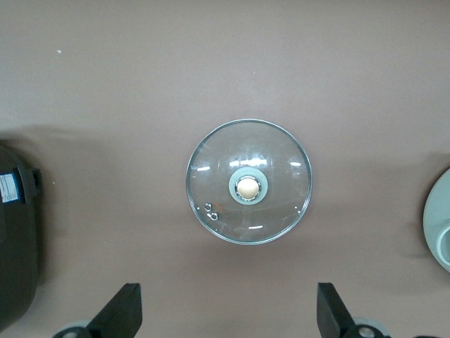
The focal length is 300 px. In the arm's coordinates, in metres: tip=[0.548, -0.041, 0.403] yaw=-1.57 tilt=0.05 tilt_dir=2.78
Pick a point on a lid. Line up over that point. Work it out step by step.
Lid: pixel (249, 173)
Going straight down, the gripper lands at: (246, 185)
Error right in the image ≈ 0.003 m
Error up in the image ≈ 0.017 m
Image right, in the arm's axes = (cos(yaw), sin(yaw)) = (cos(-1.57), sin(-1.57)) = (0.001, -1.000)
Image up, in the arm's axes = (-sin(yaw), cos(yaw)) = (1.000, 0.001)
Move = error right * image right + error up * image up = 0.003 * (0.001, -1.000) + 0.017 * (1.000, 0.001) = (0.017, -0.003) m
Target = tip + move = (0.548, -0.041) + (0.017, -0.003) = (0.565, -0.044) m
Length of the move = sqrt(0.017^2 + (-0.003)^2) = 0.017 m
Already lined up (within 0.02 m)? 0.017 < 0.02, so yes
